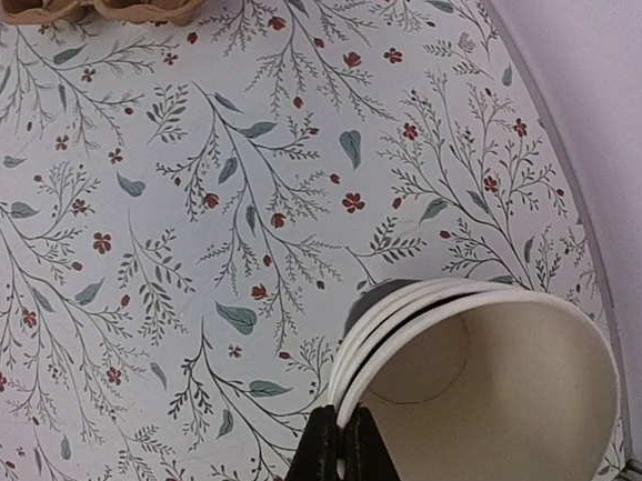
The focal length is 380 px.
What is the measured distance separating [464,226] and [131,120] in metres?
0.292

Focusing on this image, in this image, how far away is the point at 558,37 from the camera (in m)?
0.296

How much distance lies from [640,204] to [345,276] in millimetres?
309

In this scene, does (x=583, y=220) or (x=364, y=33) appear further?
(x=583, y=220)

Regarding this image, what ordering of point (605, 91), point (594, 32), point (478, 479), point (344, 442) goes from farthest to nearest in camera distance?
point (605, 91), point (594, 32), point (478, 479), point (344, 442)

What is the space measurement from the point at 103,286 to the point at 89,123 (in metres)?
0.131

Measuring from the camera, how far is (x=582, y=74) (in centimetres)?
29.0

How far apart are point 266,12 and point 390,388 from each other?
0.307 meters

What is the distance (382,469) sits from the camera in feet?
0.211

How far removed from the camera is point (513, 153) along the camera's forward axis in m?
0.325

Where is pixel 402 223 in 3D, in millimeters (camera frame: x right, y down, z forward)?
(66, -13, 301)

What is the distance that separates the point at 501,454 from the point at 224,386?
213 mm

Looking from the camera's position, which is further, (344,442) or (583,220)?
(583,220)

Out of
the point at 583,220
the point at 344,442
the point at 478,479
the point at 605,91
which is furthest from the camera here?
the point at 583,220

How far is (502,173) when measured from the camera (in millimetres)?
321

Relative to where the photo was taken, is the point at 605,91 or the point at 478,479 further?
the point at 605,91

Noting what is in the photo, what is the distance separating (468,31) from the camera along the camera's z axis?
325 mm

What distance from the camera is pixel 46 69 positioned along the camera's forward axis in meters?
0.253

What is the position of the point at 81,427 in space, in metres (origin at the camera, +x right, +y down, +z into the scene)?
(-0.201, 0.156, 0.247)

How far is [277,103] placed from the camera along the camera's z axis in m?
0.288

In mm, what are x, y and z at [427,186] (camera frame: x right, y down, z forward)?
(89, -45, 306)

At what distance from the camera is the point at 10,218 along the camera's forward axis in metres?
0.245

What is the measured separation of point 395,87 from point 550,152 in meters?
0.179
